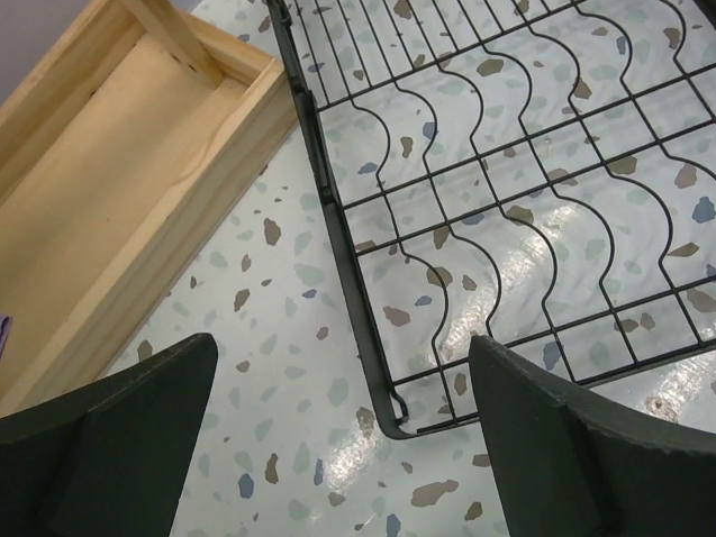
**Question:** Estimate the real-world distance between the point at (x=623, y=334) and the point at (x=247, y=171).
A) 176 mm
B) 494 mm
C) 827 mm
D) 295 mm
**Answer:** D

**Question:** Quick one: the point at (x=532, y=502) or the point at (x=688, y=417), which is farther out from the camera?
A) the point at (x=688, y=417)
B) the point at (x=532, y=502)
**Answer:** A

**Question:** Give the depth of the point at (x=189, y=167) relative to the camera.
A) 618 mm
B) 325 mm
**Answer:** B

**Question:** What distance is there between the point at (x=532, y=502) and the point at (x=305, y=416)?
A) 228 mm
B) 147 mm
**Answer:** A

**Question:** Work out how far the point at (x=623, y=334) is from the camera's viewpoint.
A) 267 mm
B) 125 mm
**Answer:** A

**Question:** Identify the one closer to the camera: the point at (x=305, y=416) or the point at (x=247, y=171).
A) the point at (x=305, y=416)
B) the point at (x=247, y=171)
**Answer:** A

